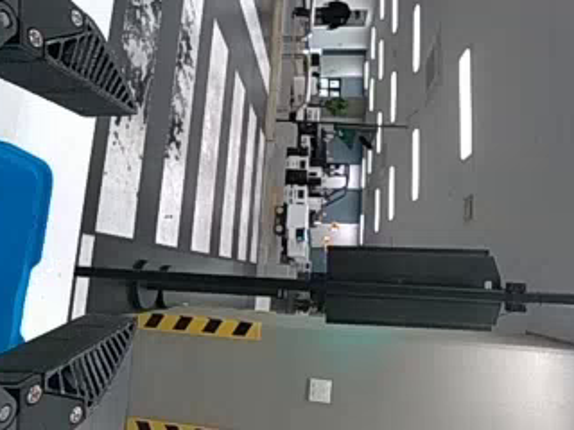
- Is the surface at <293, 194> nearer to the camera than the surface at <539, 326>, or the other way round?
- the surface at <539, 326>
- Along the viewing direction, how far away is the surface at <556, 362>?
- 2.17 metres
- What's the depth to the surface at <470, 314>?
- 1.64 metres
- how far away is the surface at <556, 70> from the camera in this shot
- 2.77 metres
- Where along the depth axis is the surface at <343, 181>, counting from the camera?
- 9.00 metres
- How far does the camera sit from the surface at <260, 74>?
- 6.09 metres
